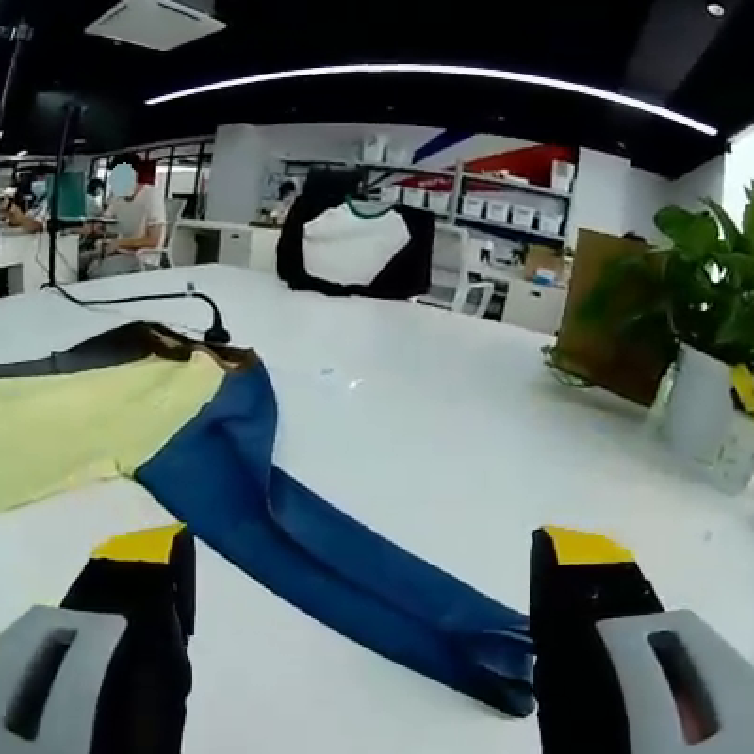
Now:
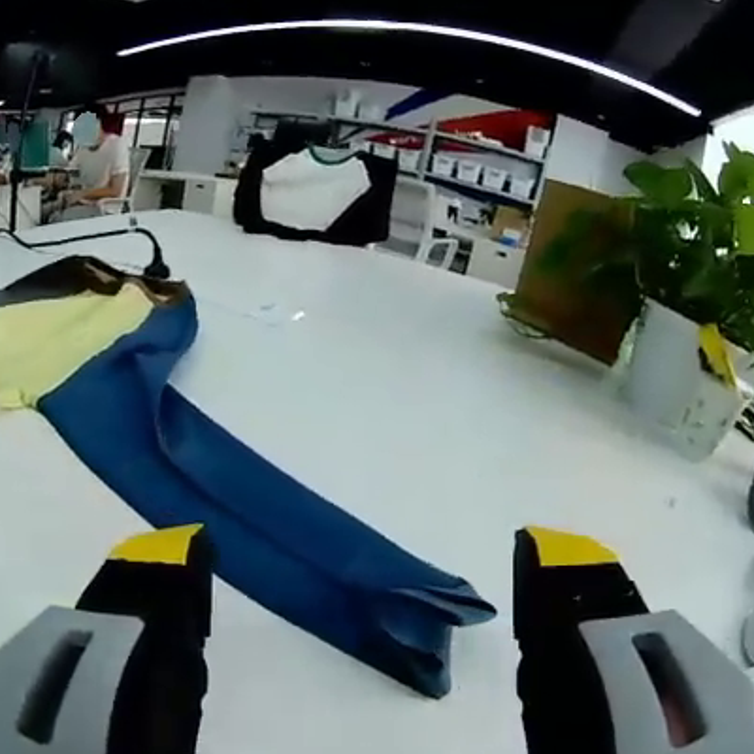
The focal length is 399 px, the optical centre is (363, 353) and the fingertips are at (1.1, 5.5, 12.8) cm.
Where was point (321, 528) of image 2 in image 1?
[418, 584]
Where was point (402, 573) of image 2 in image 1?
[491, 618]
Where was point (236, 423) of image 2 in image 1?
[325, 489]
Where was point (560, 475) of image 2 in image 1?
[609, 519]
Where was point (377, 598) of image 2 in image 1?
[474, 640]
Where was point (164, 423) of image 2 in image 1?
[264, 492]
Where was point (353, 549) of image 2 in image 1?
[448, 600]
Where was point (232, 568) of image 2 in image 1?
[343, 620]
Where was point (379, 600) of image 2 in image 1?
[475, 641]
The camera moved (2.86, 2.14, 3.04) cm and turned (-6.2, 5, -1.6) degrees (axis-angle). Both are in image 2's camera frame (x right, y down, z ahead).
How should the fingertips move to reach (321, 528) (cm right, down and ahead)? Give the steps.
Match in image 1: (418, 584)
Lens distortion: too large to triangulate
Depth by eye ≈ 17.3 cm
Right of the camera ≈ -2.0 cm
Down from the camera ≈ 8.2 cm
From the fingertips = (right, down, depth) - fingertips = (-2.0, 8.2, 17.3) - (1.1, 5.5, 12.8) = (-3.1, 2.7, 4.5) cm
Would the fingertips close on that exact spot? no
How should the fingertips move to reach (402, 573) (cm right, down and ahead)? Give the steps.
Match in image 1: (491, 618)
Lens distortion: too large to triangulate
Depth by eye ≈ 15.5 cm
Right of the camera ≈ 1.7 cm
Down from the camera ≈ 9.7 cm
From the fingertips = (right, down, depth) - fingertips = (1.7, 9.7, 15.5) - (1.1, 5.5, 12.8) = (0.6, 4.2, 2.7) cm
Would the fingertips close on that exact spot? no
